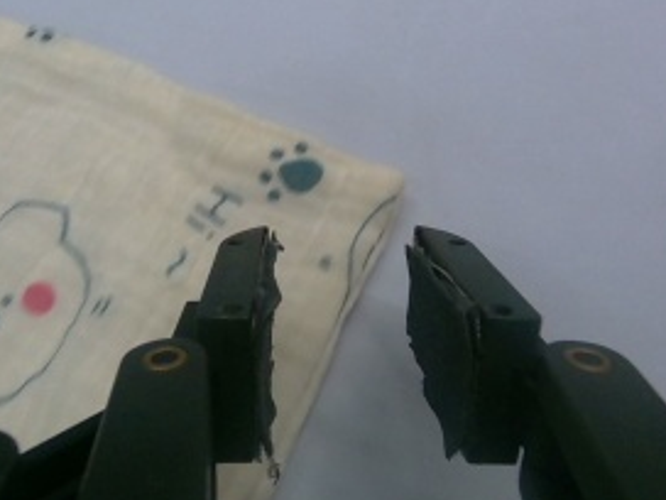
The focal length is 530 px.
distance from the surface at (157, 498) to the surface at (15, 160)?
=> Around 0.127 metres
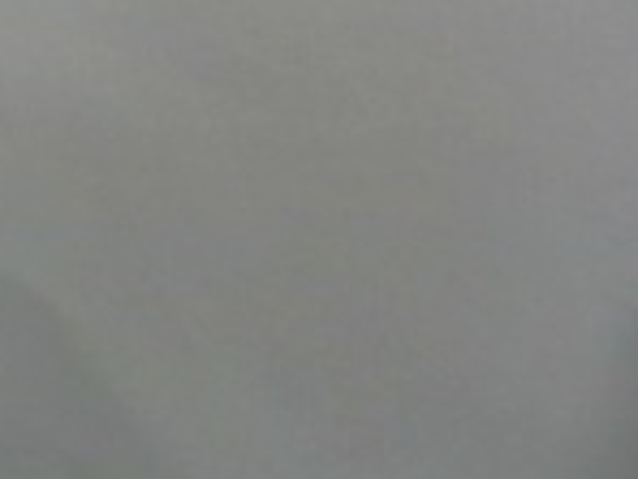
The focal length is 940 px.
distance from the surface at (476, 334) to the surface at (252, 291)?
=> Around 0.026 metres
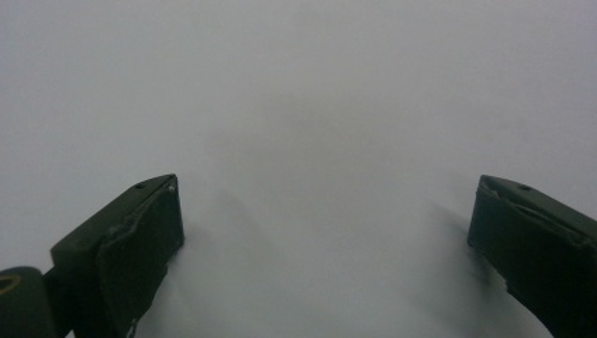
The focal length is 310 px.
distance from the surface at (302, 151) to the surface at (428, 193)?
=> Around 0.048 metres
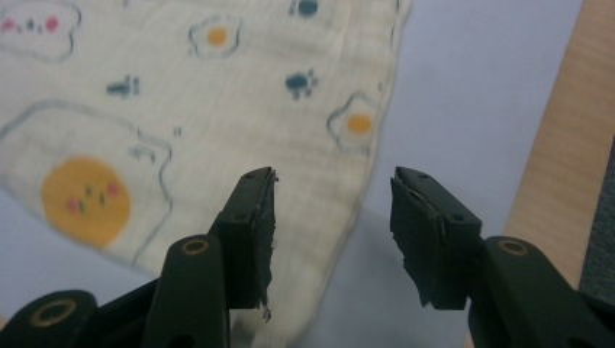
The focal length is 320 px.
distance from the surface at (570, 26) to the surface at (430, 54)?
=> Around 0.078 metres
